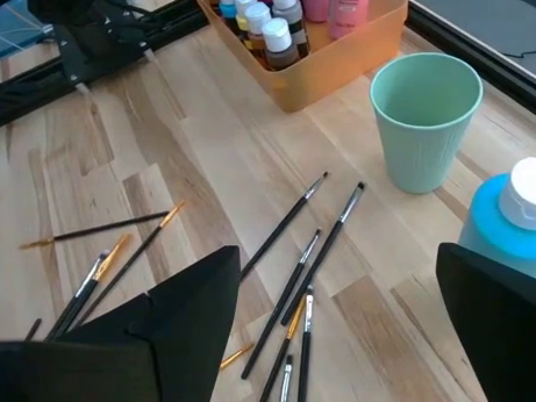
lateral/vertical alignment correction for the small paint bottle near (283, 54)
1) 3.7 cm to the right and 5.4 cm up
2) 3.7 cm to the right and 5.4 cm down
3) 3.7 cm to the left and 5.4 cm down
4) 3.7 cm to the left and 5.4 cm up
4
How far is the small paint bottle near (283, 54) beyond where the jaws currently end, along the gripper axis?
1) 31.4 cm
2) 15.3 cm
1
Along the approach axis only, how far from the fingertips to the blue bottle near (523, 223)?
1) 6.2 cm
2) 4.3 cm
3) 9.0 cm
1
